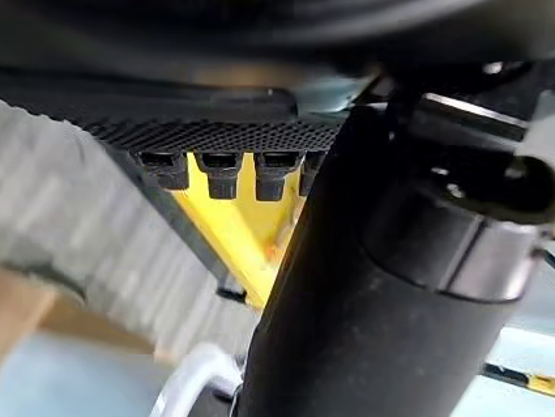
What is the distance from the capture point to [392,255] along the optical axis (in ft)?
0.201

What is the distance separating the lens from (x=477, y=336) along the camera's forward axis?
2.58 inches

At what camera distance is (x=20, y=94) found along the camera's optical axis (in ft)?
0.197

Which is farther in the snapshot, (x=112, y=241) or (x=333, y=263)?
(x=112, y=241)

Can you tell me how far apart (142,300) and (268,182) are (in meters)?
1.004

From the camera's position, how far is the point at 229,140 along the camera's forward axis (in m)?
0.093

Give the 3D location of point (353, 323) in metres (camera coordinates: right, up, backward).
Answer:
(0.013, -0.019, -0.067)

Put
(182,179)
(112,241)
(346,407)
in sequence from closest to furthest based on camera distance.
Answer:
(346,407)
(182,179)
(112,241)

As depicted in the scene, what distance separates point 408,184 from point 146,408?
1.391 ft

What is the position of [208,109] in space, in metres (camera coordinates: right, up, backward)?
(-0.011, 0.016, -0.065)

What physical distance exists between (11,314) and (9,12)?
650 mm

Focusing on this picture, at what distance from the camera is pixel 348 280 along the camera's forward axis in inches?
2.58

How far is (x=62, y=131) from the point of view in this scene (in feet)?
2.475

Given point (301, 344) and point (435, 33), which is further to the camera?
point (301, 344)

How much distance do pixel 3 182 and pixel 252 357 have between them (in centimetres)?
75.0

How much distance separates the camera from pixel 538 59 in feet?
0.186

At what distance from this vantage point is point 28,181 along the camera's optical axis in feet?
2.301

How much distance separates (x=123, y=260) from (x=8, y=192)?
0.339 meters

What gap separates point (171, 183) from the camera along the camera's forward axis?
5.93 inches

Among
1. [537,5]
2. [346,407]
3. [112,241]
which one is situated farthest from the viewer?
[112,241]

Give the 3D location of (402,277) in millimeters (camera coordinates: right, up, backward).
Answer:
(19, -11, -62)
